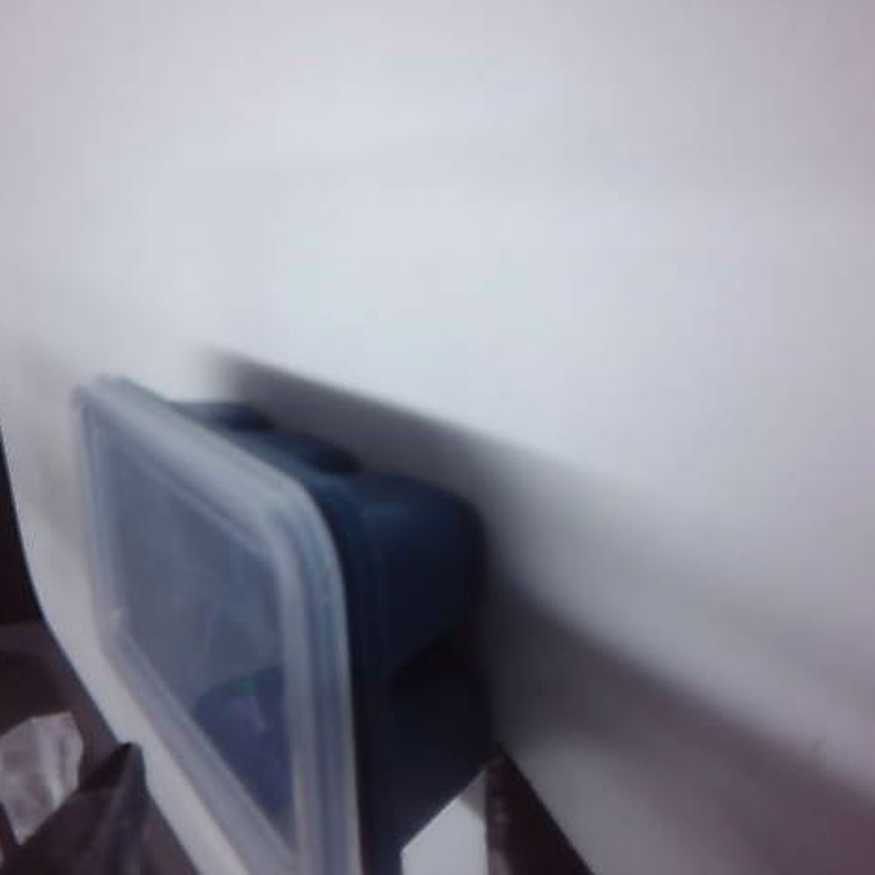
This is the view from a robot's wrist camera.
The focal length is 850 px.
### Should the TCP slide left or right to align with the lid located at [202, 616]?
left

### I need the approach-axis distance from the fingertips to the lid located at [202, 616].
5 cm

